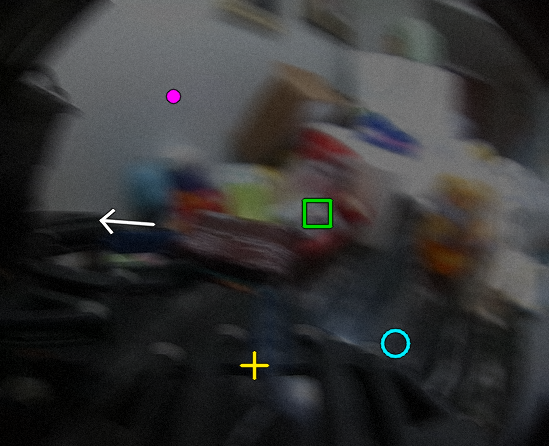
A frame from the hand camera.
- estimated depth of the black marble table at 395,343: 17.9cm.
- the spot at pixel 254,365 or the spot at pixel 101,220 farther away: The spot at pixel 101,220.
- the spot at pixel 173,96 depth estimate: 33.4cm.
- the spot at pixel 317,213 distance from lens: 23.2cm.
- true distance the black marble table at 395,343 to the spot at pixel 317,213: 17.3cm.
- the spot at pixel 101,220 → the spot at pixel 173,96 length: 35.6cm.
